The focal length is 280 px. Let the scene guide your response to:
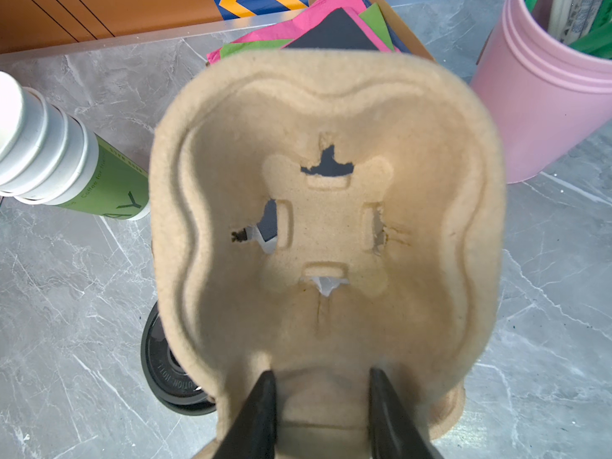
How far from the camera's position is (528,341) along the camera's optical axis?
0.251 m

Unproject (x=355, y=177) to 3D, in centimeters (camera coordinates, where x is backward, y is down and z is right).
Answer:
(-12.2, -2.1, 2.2)

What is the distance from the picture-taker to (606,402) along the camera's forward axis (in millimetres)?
229

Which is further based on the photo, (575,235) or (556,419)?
(575,235)

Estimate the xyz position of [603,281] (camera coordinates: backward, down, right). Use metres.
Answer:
(-0.247, 0.046, 0.278)

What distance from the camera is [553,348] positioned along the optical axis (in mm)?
246

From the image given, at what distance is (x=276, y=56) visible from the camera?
7.7cm

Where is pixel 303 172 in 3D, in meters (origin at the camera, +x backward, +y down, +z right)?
(-0.122, -0.023, -0.001)

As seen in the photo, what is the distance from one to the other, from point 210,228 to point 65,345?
1.291 feet

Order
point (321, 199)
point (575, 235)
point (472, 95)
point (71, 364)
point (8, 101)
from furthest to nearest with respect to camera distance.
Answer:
point (71, 364), point (575, 235), point (8, 101), point (321, 199), point (472, 95)

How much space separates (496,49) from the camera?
19.2 centimetres

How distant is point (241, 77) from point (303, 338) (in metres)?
0.083

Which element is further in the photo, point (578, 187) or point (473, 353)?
point (578, 187)

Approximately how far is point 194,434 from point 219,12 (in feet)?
1.750

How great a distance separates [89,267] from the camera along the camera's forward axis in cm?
37.7

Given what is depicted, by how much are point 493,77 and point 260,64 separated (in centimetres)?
21.1

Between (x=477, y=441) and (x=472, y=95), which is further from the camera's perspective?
(x=477, y=441)

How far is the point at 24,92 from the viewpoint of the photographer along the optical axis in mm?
232

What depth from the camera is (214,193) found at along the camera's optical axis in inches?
3.72

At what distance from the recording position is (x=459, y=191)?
3.13 inches

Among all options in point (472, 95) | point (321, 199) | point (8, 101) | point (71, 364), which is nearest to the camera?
point (472, 95)

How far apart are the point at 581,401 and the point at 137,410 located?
0.432 m

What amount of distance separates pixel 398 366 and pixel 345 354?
0.058 ft
